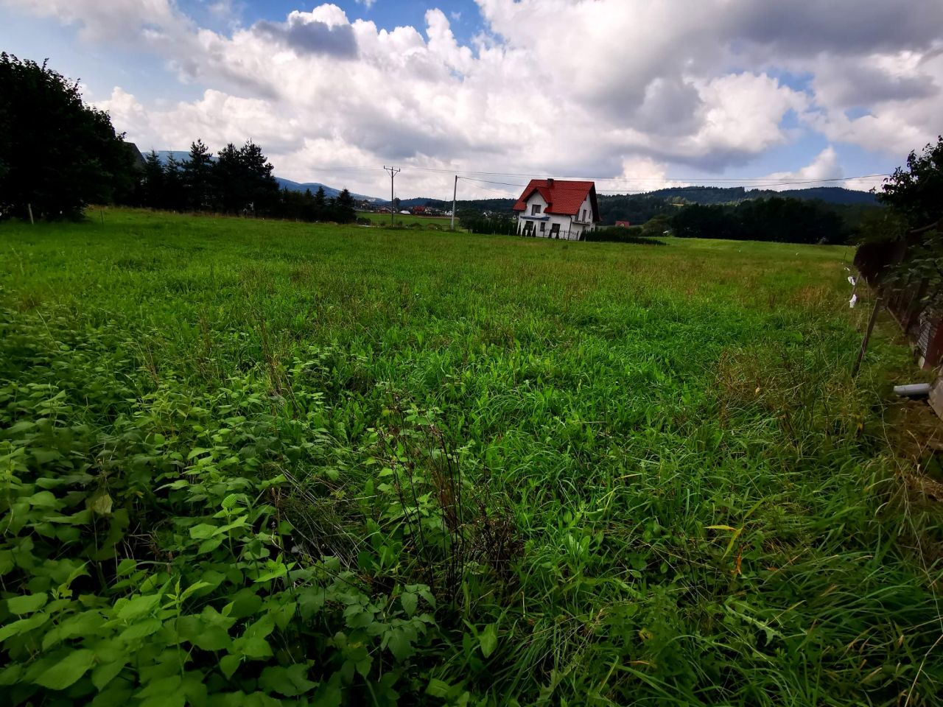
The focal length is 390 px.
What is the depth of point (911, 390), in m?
3.510
